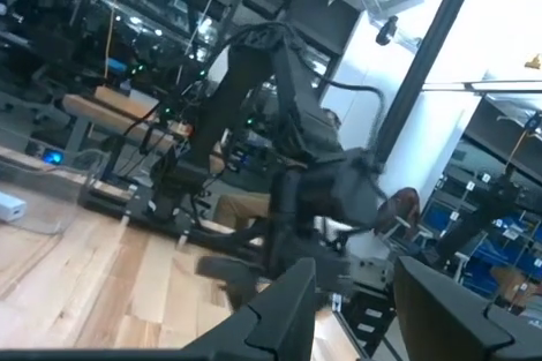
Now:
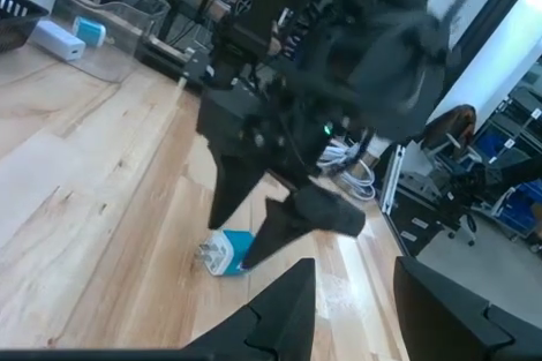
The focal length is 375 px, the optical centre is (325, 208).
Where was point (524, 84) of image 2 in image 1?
[454, 162]
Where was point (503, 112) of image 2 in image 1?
[442, 189]
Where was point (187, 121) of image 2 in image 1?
[131, 258]
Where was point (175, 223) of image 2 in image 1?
out of view
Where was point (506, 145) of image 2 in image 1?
[452, 218]
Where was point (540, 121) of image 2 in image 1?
[476, 191]
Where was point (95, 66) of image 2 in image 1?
[36, 221]
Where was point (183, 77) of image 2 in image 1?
[126, 215]
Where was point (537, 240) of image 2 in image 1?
[505, 302]
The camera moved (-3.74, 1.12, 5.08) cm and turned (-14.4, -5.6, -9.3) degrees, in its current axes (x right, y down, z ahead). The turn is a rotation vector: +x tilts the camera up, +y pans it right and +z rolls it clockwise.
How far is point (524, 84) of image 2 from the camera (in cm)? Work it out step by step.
In image 1: (454, 162)
Lens distortion: small
Without the rotation = (454, 162) rotated by (14.4, 5.6, 9.3) degrees = (520, 85)
Disparity in x = 520 - 524 = -4 px, too small to triangulate
Depth ~ 461.5 cm
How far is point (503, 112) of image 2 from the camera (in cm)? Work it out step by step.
In image 1: (442, 189)
Lens distortion: small
Without the rotation = (442, 189) rotated by (14.4, 5.6, 9.3) degrees = (499, 113)
Disparity in x = 499 - 503 = -4 px, too small to triangulate
Depth ~ 468.5 cm
